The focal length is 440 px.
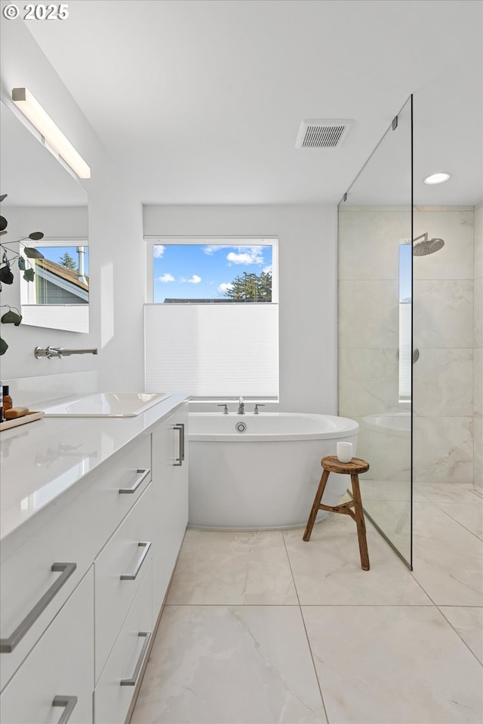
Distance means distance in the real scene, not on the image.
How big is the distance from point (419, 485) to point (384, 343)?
1.69 metres

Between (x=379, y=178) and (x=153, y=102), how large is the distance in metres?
1.39

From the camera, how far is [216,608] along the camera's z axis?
73.7 inches

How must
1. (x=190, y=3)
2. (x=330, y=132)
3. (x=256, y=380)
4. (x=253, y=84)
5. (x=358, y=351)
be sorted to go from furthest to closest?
(x=256, y=380) → (x=358, y=351) → (x=330, y=132) → (x=253, y=84) → (x=190, y=3)

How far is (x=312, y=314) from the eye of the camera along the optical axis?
3.78 meters

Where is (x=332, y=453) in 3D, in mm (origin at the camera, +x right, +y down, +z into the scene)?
(578, 583, 2783)

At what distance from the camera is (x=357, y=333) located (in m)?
3.29

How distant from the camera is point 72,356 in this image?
7.27ft

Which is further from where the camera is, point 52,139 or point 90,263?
point 90,263

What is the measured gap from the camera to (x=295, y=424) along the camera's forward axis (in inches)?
141

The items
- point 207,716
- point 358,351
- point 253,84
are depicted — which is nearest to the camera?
point 207,716

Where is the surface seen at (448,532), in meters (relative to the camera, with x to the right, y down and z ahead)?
(1.28, 1.05, 2.70)

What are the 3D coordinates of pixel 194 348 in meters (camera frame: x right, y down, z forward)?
(-0.42, -0.12, 3.87)

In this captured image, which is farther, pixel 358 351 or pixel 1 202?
pixel 358 351

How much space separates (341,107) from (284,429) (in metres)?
2.29

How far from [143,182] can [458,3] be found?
7.34 ft

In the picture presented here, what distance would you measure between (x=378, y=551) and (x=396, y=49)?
243 cm

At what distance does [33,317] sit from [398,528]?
6.87 feet

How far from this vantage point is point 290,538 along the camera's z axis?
8.48 feet

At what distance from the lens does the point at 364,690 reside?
55.5 inches

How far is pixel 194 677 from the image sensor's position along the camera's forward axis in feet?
4.81

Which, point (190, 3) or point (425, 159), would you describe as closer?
point (190, 3)

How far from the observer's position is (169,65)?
194 centimetres
